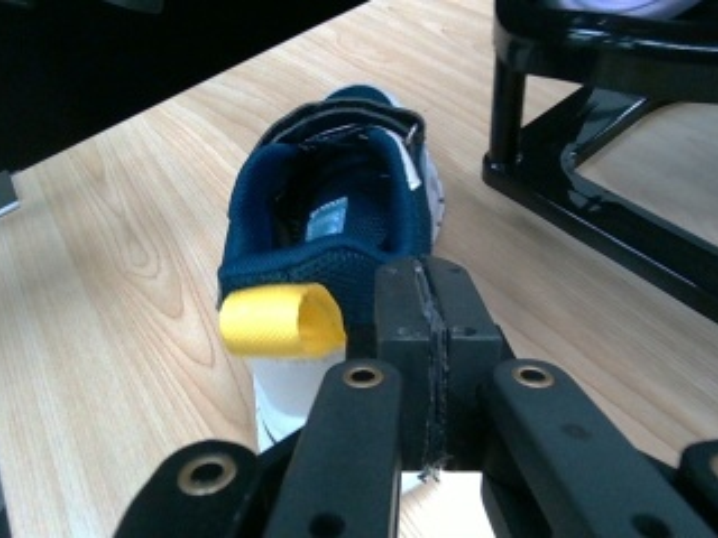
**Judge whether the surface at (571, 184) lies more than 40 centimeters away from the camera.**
No

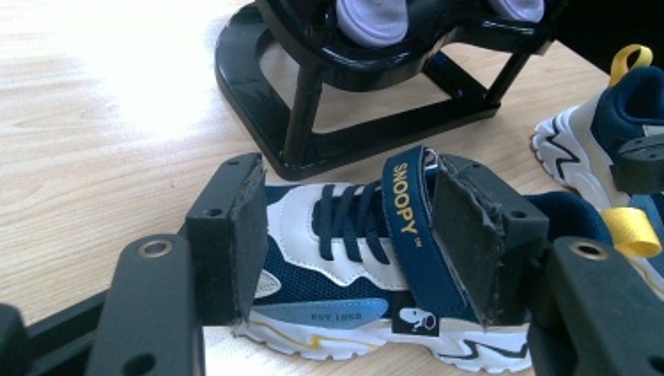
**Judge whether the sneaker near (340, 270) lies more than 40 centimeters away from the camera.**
No

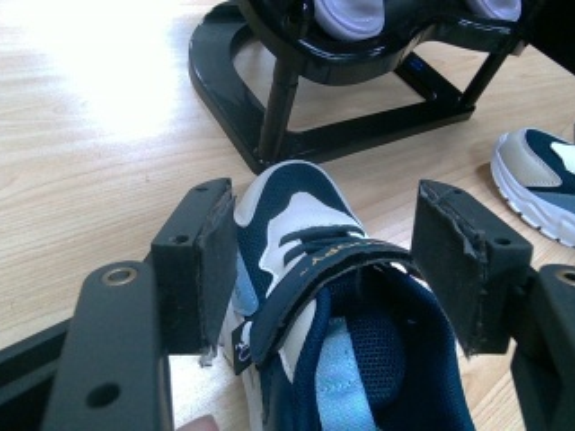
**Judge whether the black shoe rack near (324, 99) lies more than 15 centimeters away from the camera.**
Yes

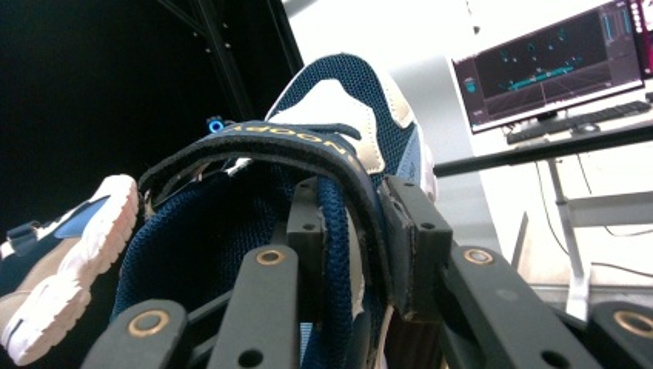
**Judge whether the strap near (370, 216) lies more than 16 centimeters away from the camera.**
No

